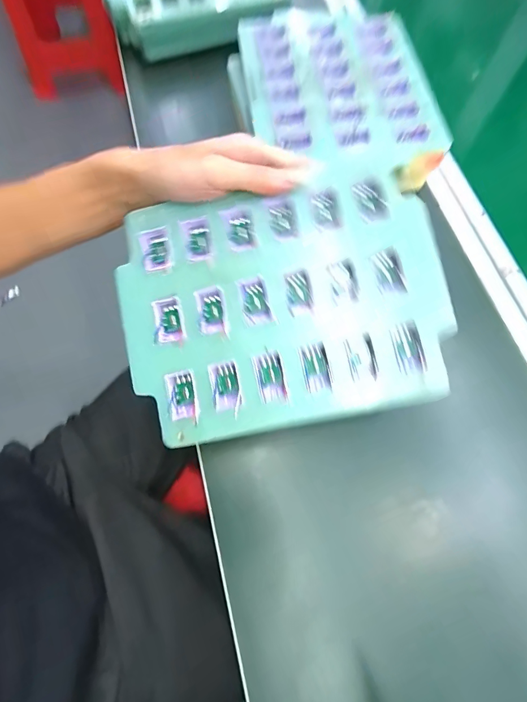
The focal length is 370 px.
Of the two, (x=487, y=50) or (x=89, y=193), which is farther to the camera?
(x=487, y=50)

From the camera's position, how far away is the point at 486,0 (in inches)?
39.90

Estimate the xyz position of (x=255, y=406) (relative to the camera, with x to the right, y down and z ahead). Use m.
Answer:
(-0.006, 0.039, 0.258)

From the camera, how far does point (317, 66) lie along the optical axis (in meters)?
0.368

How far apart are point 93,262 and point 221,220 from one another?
89.8cm

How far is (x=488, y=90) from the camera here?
3.506ft

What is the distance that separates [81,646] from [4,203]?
1.281 feet

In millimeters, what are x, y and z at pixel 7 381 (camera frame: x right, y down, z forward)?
(-724, 85, 1032)

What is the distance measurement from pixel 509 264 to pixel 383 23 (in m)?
0.296

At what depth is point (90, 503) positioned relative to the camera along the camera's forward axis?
0.435 m

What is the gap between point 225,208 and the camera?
0.272 meters

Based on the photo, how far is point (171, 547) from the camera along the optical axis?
429mm

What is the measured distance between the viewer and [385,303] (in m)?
0.257

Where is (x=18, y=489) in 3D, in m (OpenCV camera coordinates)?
(-0.257, 0.145, 0.384)

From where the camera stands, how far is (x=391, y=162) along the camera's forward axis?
0.319m

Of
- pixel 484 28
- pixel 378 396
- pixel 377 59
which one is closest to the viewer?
pixel 378 396

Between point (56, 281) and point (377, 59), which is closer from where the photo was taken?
point (377, 59)

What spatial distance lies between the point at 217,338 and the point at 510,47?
1.272m

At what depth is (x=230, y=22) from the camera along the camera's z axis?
437mm

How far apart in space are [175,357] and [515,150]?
1.324 m

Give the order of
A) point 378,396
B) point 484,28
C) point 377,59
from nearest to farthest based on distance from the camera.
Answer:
point 378,396 < point 377,59 < point 484,28

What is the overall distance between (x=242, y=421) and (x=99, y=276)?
3.115 ft

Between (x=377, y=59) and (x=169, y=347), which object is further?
(x=377, y=59)
